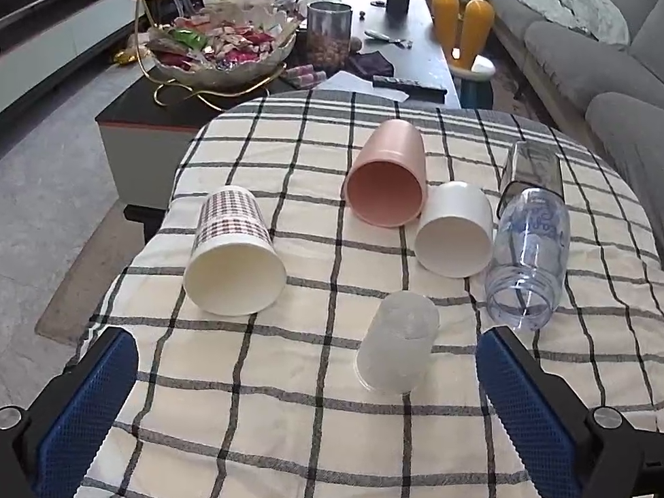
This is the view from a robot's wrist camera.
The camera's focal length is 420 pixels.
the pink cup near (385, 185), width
around 0.069m
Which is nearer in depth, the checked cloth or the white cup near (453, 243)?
the checked cloth
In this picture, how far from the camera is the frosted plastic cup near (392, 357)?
around 0.247m
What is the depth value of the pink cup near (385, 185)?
around 0.378m
